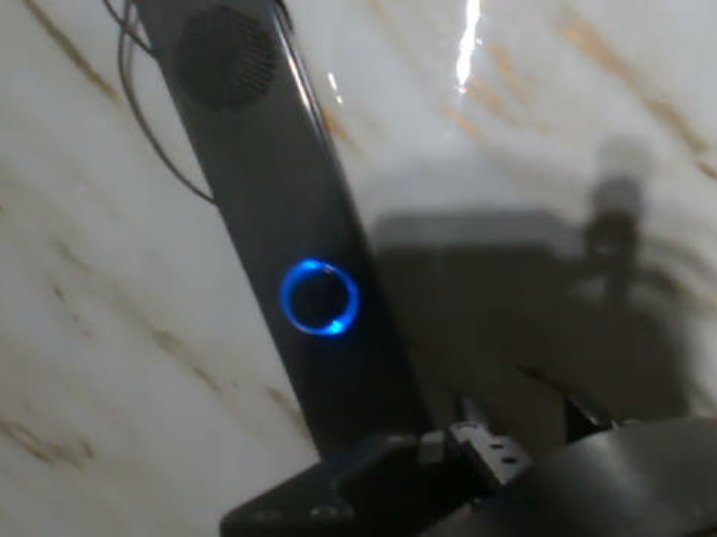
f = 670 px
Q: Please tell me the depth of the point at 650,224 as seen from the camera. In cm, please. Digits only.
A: 35.8
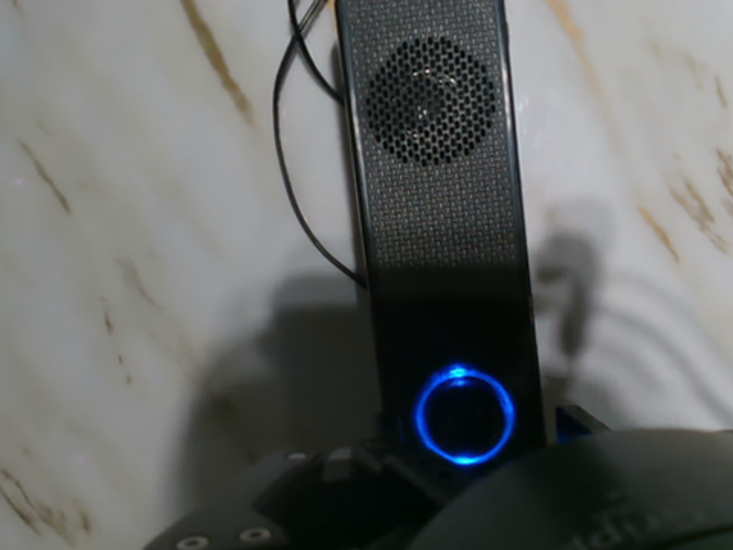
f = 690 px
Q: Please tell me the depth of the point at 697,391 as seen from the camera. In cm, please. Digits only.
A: 31.3
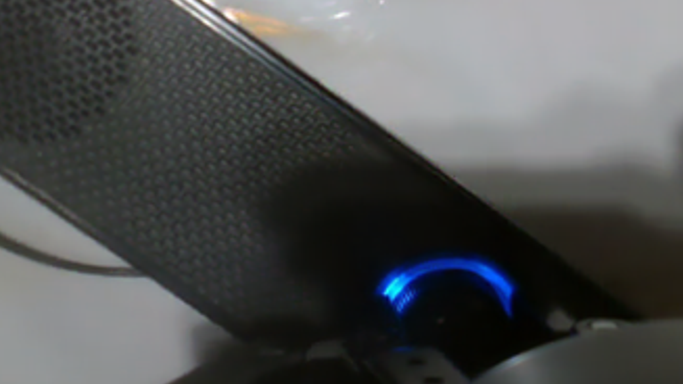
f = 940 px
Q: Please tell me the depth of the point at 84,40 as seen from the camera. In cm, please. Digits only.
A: 20.9
